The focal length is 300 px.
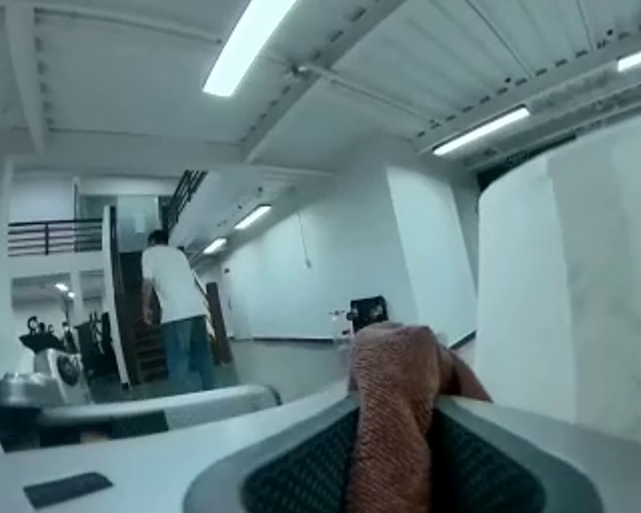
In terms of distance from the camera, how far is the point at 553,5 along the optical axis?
1.429 m

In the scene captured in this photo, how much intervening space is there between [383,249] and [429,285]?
2.210 feet

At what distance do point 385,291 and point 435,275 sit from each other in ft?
2.065

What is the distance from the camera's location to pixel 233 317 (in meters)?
6.238

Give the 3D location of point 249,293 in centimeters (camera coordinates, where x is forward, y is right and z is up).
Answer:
(594.4, -138.3, -71.1)

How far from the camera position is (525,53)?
200.6 centimetres

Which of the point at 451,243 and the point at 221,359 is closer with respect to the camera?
the point at 451,243

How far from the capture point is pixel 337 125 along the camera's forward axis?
10.262 feet

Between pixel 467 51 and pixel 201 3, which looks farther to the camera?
pixel 467 51

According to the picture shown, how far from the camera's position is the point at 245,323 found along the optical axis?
6.037 metres

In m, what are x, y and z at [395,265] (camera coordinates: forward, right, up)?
(3.254, 0.819, -0.102)

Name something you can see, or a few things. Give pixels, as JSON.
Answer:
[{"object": "cloth", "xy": [389, 505]}]

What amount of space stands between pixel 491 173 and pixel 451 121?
1.451 m

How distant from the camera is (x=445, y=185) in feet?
12.739

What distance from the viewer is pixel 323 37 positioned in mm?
1933

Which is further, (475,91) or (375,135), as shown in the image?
(375,135)

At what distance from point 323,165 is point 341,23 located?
7.322 feet

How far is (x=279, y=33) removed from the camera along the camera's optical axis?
1866 mm
